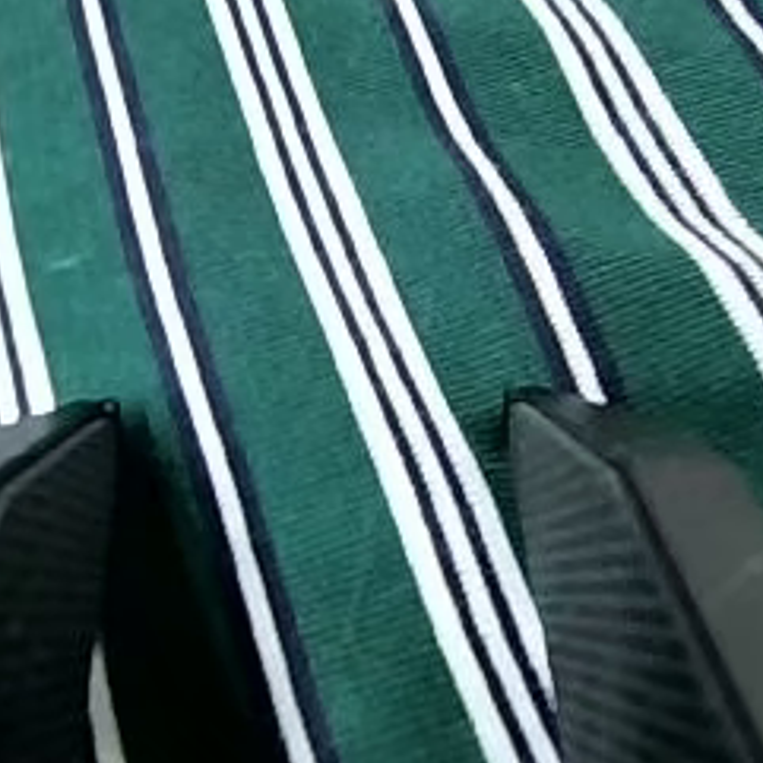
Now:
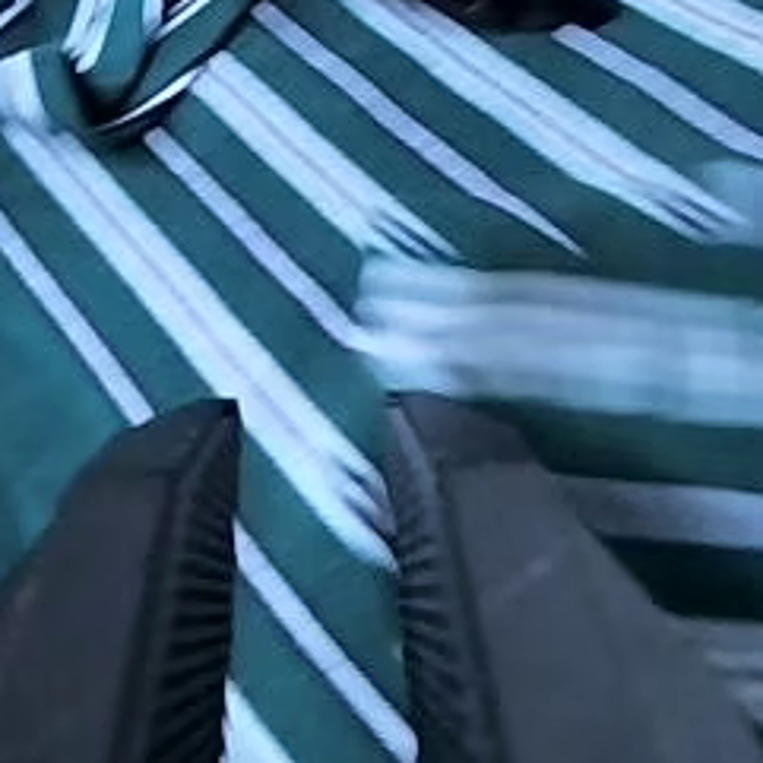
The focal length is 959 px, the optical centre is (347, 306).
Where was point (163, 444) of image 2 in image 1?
on the gripper
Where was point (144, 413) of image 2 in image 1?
out of view
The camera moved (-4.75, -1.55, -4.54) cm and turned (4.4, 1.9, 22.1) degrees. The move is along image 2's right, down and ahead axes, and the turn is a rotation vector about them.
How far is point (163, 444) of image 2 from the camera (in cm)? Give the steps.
Same point in image 1: it moves with the camera, so can't triangulate
Estimated depth ~ 8.7 cm
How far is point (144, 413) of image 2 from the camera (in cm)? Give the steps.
Same point in image 1: out of view, so can't triangulate
Estimated depth ~ 17.6 cm
